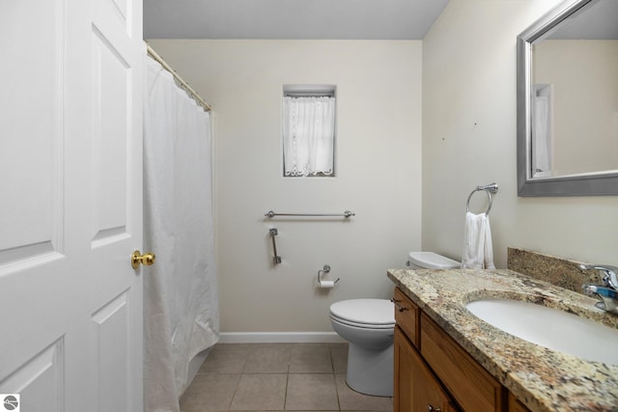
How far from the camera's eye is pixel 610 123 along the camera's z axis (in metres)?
0.82

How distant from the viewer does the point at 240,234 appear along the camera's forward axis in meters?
2.20

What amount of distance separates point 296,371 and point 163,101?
1.77 m

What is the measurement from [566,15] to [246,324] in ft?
8.04

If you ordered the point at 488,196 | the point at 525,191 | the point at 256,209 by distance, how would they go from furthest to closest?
the point at 256,209 → the point at 488,196 → the point at 525,191

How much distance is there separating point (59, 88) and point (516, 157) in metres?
1.55

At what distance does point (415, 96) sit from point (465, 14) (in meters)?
0.66

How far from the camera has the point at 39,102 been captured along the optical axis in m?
0.54

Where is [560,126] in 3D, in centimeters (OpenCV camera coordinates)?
(89, -28, 99)

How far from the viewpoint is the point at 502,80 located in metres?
1.28

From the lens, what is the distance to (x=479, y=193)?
1.46 m

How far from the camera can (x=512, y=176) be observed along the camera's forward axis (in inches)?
48.3

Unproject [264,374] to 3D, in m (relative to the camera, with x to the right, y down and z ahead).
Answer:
(-0.29, 1.08, 1.80)

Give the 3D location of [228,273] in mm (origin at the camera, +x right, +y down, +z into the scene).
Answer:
(-637, 534, 2213)

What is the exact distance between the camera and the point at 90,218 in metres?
0.70

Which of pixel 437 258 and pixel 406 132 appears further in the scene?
pixel 406 132

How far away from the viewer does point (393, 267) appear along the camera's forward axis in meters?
2.20

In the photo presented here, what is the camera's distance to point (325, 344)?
86.1 inches

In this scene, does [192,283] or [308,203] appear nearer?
[192,283]

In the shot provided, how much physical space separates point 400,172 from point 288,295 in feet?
4.33

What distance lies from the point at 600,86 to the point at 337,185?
152 centimetres

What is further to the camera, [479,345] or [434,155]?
[434,155]

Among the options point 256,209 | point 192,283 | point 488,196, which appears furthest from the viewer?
point 256,209
